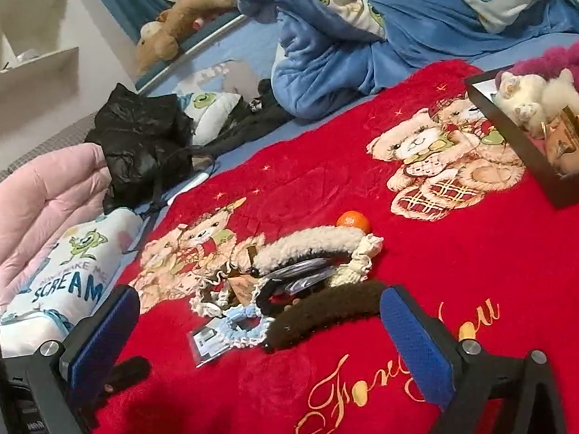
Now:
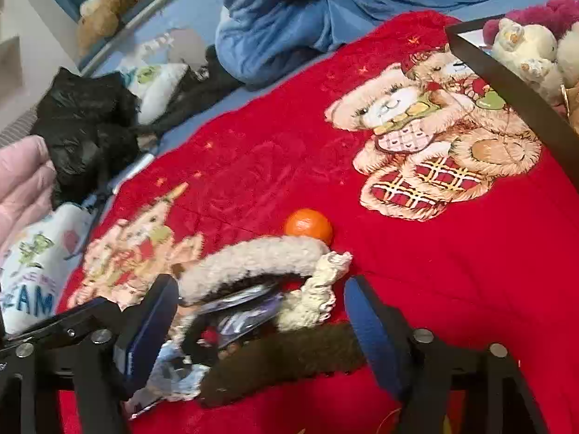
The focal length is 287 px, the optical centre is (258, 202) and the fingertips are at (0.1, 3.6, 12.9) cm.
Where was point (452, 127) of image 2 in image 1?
[461, 158]
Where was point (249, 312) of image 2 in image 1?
[310, 276]
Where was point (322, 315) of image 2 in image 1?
[363, 276]
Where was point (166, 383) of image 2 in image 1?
[236, 333]
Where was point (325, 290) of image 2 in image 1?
[365, 257]
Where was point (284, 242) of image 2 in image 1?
[337, 228]
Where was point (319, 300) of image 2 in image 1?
[361, 264]
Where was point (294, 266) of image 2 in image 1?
[344, 244]
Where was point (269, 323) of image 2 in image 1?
[323, 283]
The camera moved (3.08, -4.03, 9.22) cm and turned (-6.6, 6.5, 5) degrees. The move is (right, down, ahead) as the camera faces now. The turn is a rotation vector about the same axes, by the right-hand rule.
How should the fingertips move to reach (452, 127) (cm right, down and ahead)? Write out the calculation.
In image 1: (461, 158)
Lens distortion: too large to triangulate
Depth by eye: about 22.4 cm
Right of the camera: about 18.7 cm
Down from the camera: about -7.3 cm
Offset = (right, down, depth) - fingertips = (18.7, -7.3, 22.4) - (0.1, 3.6, 12.9) = (18.6, -10.9, 9.5) cm
Would closing now pinch that exact spot? no
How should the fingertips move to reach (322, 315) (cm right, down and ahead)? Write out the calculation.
In image 1: (363, 276)
Lens distortion: small
Without the rotation = (363, 276) rotated by (6.6, -6.5, -5) degrees = (330, 232)
Shift in y = 232 - 315 = -83 px
Pixels from centre = 232 - 202 = 30 px
Depth = (focal length * move down - pixels from centre * move ahead) / shift = (287 * (-4.03) - 30 * 9.22) / (-83) = (-1156.61 - 276.6) / (-83) = -1433.21 / (-83) = 17.3 cm
Right of the camera: about 4.2 cm
Down from the camera: about 7.3 cm
Offset = (right, down, depth) - fingertips = (4.2, 7.3, 17.3) - (0.1, 3.6, 12.9) = (4.1, 3.7, 4.4) cm
Would closing now pinch that exact spot? no
